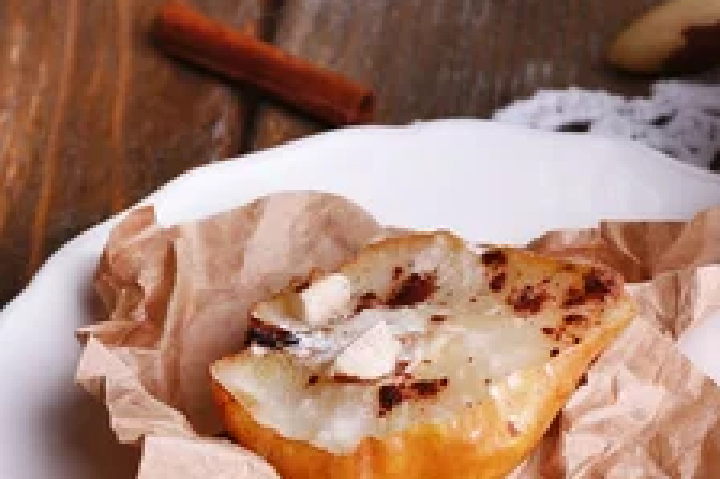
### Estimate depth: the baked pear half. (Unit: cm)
56.5 cm

